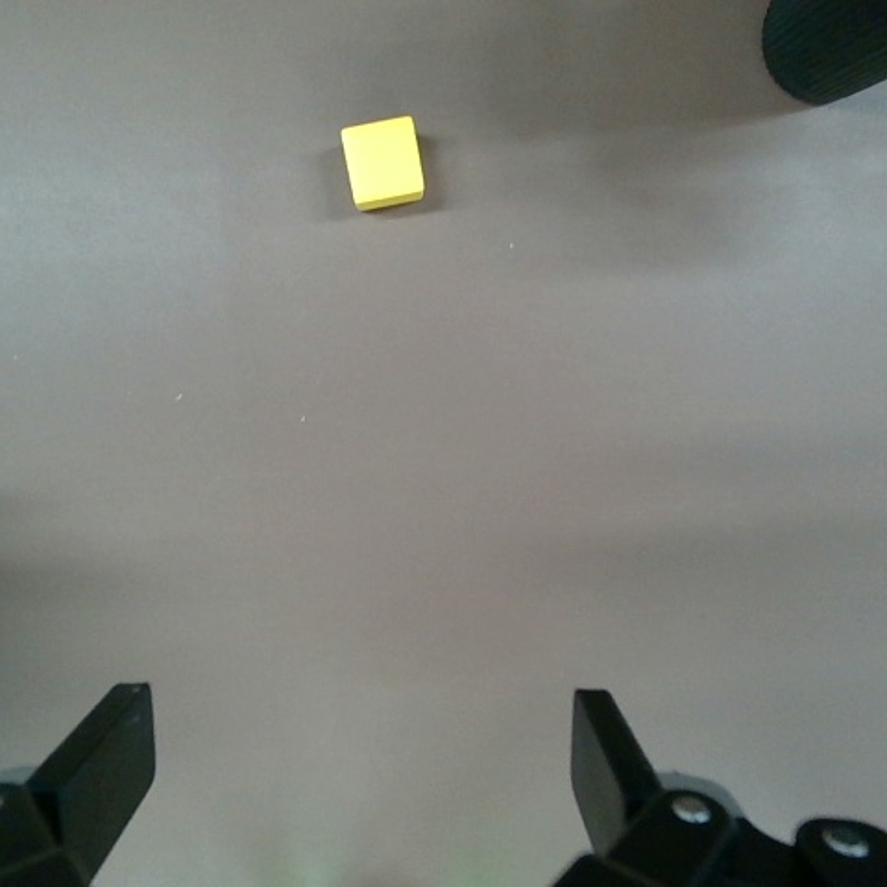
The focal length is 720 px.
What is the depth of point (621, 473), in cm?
58.3
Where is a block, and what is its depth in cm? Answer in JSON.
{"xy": [385, 165], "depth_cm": 48.6}
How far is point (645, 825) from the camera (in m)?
0.104
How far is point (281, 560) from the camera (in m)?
0.595
